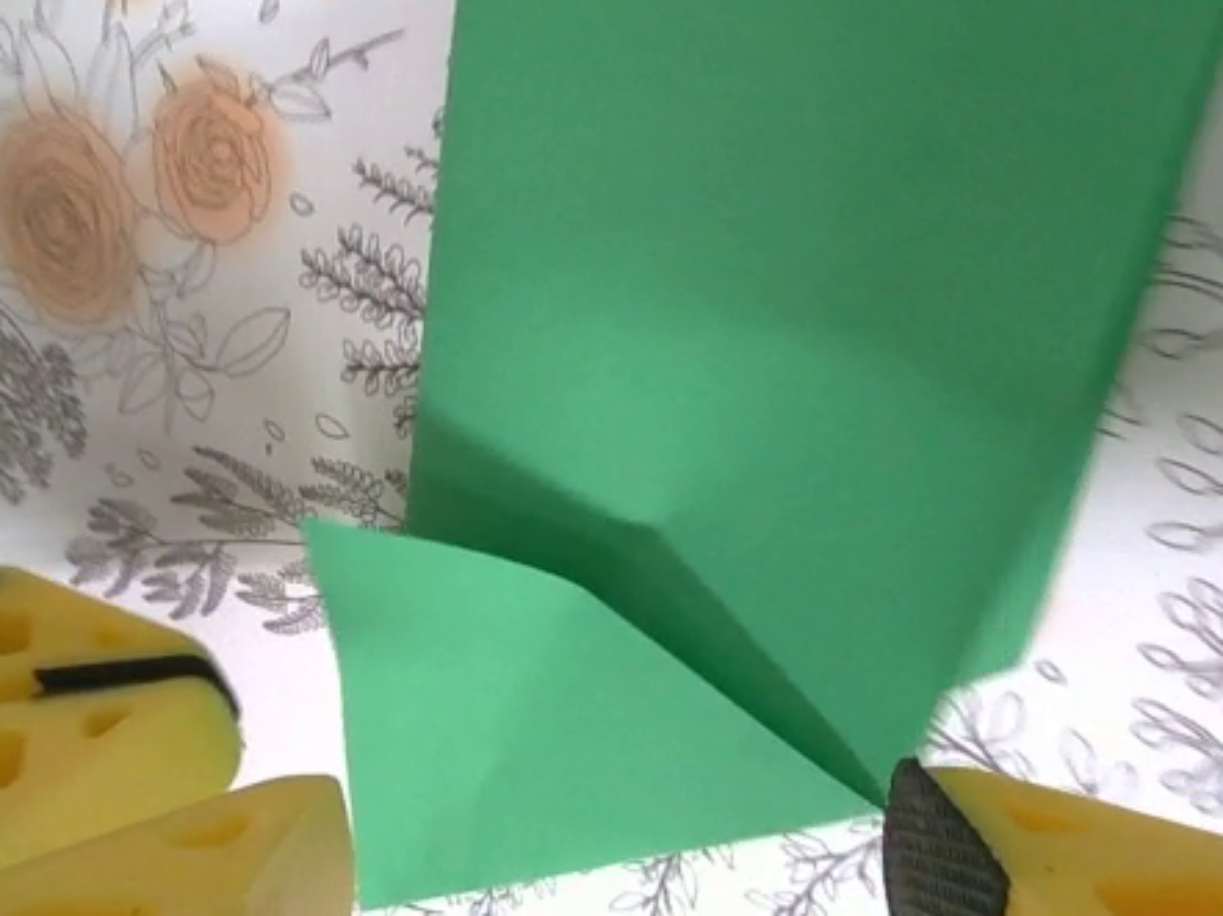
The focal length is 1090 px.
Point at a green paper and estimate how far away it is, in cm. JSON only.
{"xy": [837, 73], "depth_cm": 13.0}
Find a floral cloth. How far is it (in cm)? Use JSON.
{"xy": [87, 17], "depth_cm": 18.4}
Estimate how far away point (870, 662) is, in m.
0.145
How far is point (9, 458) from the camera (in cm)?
22.6
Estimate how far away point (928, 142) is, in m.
0.128
